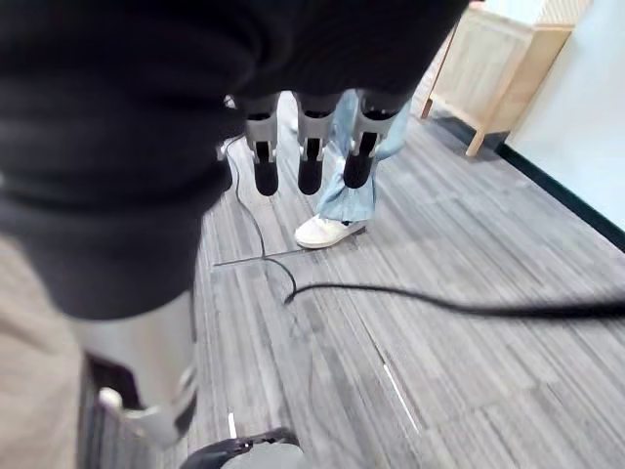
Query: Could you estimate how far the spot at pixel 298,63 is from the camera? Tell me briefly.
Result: 0.066 meters from the camera.
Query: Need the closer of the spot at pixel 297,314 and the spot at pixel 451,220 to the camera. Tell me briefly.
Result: The spot at pixel 297,314 is nearer the lens.
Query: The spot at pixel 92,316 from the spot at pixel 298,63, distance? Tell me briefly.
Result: That's roughly 0.067 meters.
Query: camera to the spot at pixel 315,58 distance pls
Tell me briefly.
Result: Looks like 0.065 meters.
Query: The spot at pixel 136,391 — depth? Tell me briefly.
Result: Estimated at 0.074 meters.
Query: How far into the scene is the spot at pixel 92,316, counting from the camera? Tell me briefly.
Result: Around 0.062 meters.
